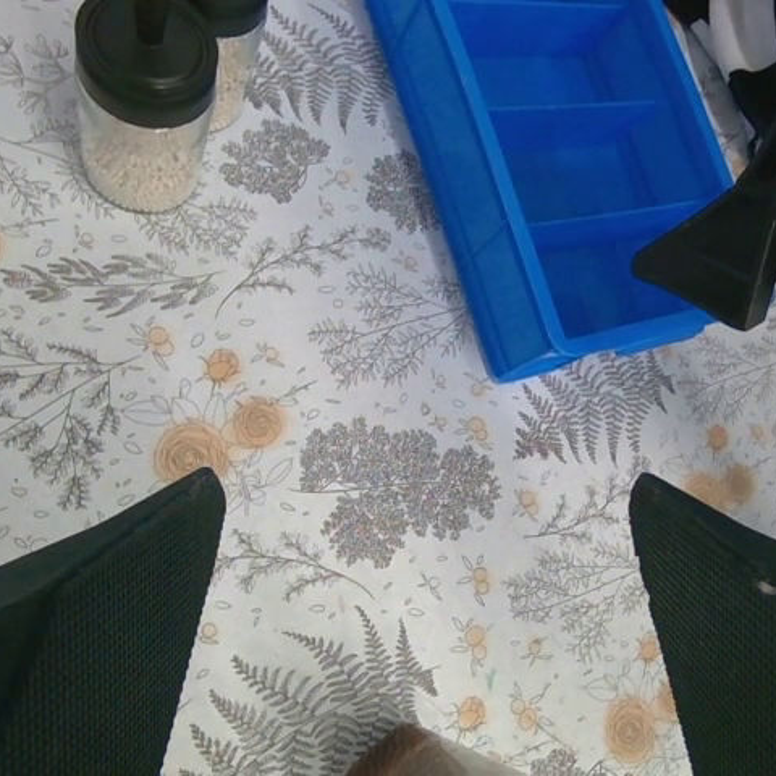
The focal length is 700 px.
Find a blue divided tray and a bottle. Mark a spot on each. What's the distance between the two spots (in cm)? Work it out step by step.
Blue divided tray: pixel (618, 185), depth ≈ 56.0 cm
Bottle: pixel (141, 41), depth ≈ 30.9 cm
Difference in the image plane ≈ 27.9 cm
Depth difference = 56.0 - 30.9 = 25.1 cm
Straight-line distance = √(difference in the image plane² + depth difference²) = √(27.9² + 25.1²) = 37.5 cm
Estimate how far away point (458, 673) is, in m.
0.412
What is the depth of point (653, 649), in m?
0.472
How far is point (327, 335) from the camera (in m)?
0.432
